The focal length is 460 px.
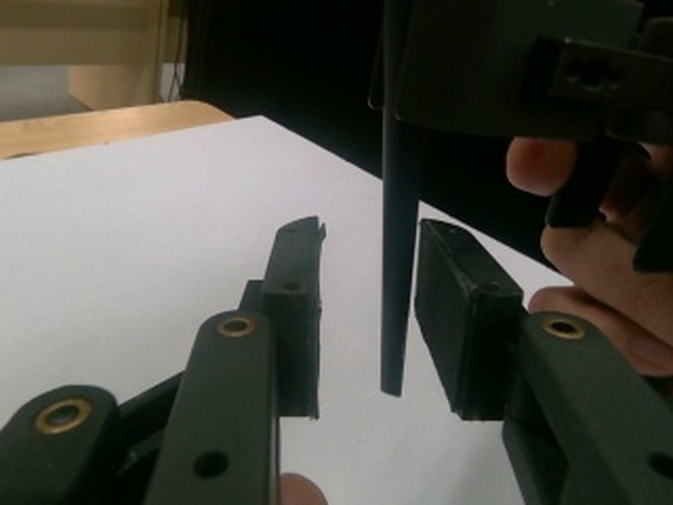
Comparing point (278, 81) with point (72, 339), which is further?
point (278, 81)

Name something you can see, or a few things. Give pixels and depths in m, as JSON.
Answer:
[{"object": "pen", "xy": [394, 261], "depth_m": 0.093}]

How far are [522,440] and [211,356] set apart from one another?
1.98 inches

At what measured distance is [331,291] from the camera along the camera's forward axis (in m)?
0.300

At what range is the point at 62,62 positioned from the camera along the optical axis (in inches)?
54.69

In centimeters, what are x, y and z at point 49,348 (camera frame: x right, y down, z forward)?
(-13.4, 4.5, 20.6)

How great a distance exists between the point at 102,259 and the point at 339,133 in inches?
34.48

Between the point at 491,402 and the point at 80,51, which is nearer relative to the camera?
the point at 491,402

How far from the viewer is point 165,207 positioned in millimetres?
322

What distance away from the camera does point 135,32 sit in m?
1.507

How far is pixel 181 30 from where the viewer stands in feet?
5.224

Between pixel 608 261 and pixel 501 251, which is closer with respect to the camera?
pixel 608 261

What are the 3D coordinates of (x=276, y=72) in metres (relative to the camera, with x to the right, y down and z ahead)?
(-0.155, -0.466, 1.171)

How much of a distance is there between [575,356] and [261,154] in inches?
15.75

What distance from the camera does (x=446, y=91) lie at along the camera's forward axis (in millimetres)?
73

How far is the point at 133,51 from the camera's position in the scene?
1541 millimetres

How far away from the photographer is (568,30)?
0.238ft

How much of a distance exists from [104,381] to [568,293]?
0.634 feet
